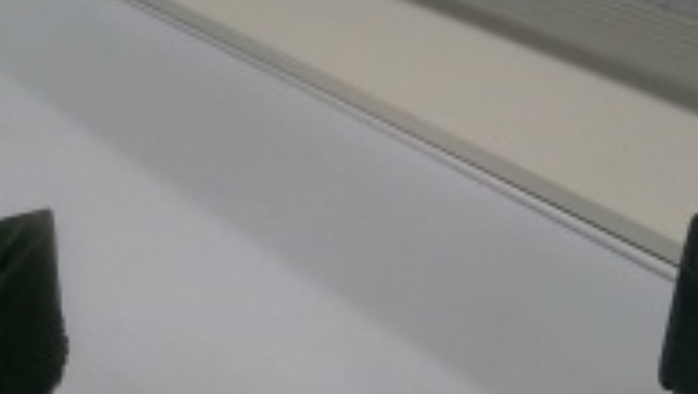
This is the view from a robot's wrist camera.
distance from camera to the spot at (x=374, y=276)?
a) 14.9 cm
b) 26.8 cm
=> b)
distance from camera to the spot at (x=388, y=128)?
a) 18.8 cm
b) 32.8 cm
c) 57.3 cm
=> b)
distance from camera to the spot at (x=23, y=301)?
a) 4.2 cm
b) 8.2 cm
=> b)
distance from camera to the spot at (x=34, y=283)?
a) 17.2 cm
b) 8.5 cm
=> b)
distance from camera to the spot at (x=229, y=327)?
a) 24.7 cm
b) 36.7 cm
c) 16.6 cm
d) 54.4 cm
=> a)
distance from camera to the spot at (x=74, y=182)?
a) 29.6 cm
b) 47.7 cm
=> a)
